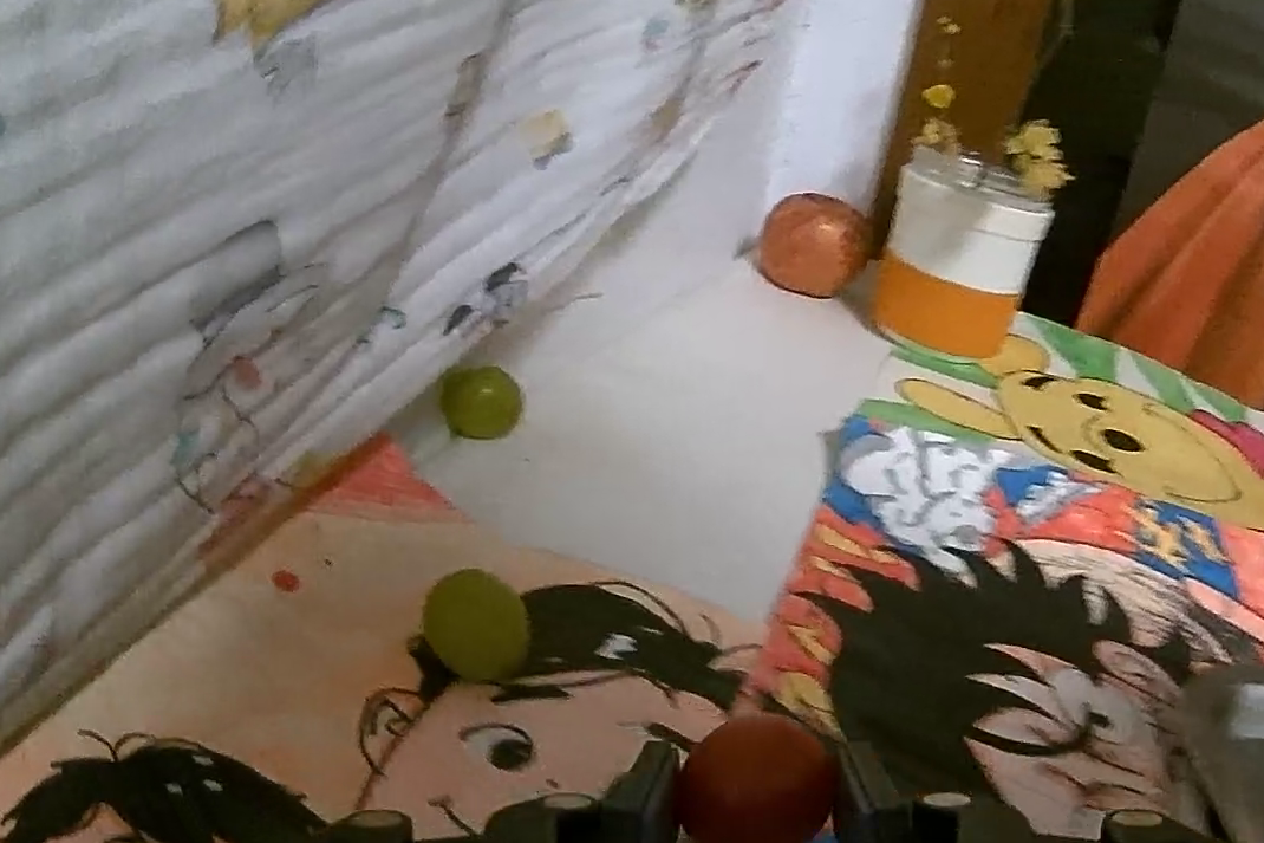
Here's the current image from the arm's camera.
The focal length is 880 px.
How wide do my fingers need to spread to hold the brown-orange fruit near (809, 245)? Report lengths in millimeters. 63 millimeters wide.
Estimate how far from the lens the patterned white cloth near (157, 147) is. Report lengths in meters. Approximately 0.107 meters.
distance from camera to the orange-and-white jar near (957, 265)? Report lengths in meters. Depth: 0.426 meters.
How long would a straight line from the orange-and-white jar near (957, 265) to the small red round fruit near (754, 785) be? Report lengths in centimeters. Roughly 36.5 centimeters.
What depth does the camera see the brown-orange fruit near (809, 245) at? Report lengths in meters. It's 0.472 meters away.
